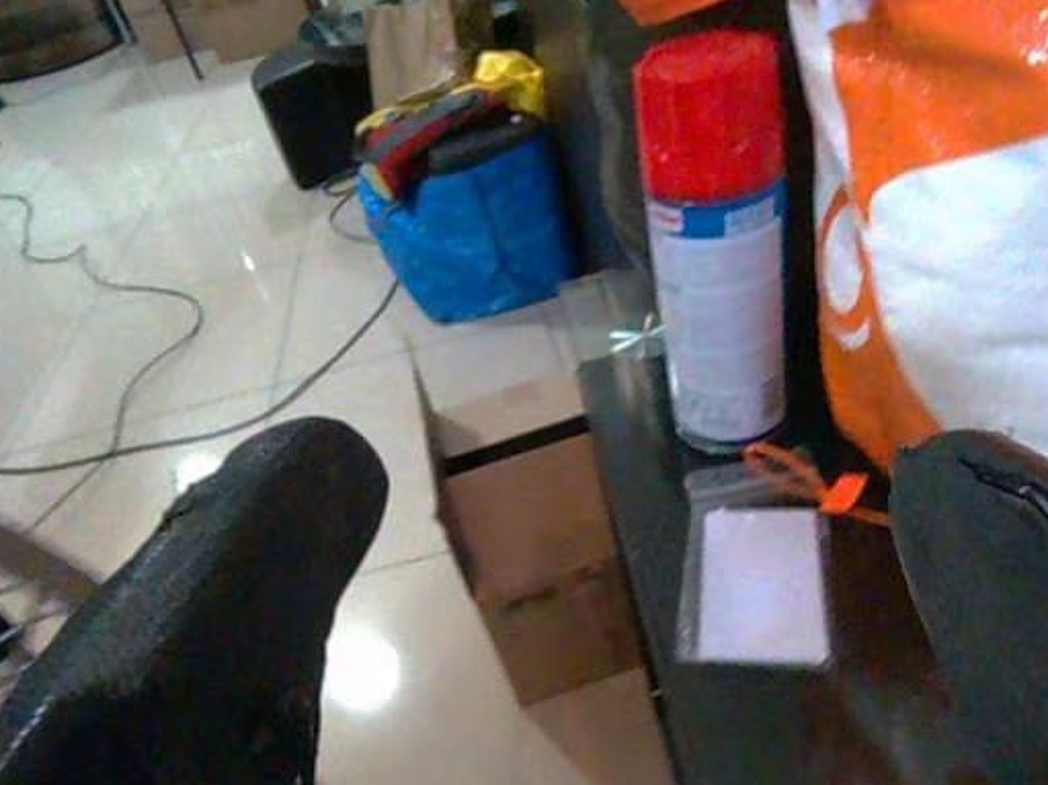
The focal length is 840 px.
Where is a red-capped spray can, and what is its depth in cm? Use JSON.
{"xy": [704, 87], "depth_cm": 30.5}
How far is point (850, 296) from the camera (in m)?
0.30
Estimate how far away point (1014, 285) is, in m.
0.24
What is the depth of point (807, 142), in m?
0.34
